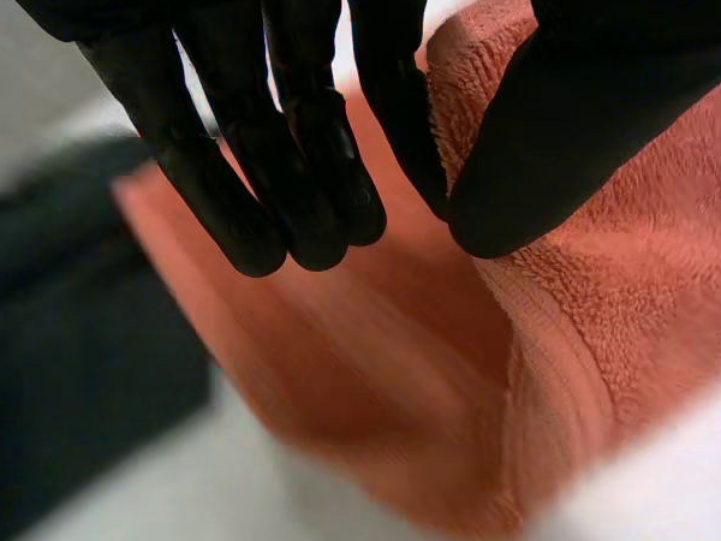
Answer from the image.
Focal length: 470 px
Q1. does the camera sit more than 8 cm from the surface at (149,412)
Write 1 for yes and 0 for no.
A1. 1

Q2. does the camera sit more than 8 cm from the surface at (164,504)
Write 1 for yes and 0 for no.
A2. 1

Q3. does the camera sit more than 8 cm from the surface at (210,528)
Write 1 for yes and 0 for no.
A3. 1

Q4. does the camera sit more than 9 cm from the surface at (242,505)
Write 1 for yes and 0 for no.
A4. 1

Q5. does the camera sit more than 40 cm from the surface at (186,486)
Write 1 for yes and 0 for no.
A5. 0

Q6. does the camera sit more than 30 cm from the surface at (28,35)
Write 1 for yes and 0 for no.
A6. 1

